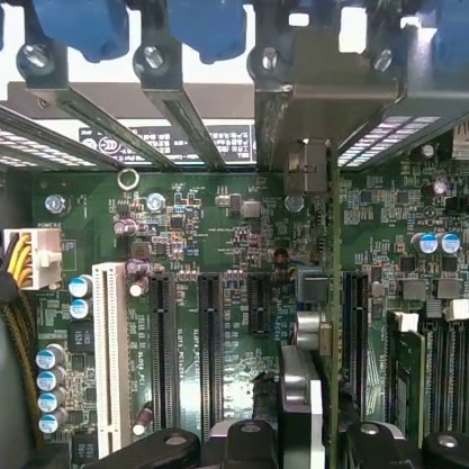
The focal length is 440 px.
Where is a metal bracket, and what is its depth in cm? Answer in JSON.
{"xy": [308, 129], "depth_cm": 11.1}
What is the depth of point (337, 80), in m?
0.08
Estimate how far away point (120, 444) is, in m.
0.18
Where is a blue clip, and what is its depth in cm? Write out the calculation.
Location: (90, 20)
Edges: (39, 22), (128, 22)
Span in the image = 128 - 39 = 89 px
Real span: about 1.3 cm
Distance from the camera = focal length * real span / span in the image = 440 * 1.3 / 89 = 6.4 cm
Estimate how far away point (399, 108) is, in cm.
8.8
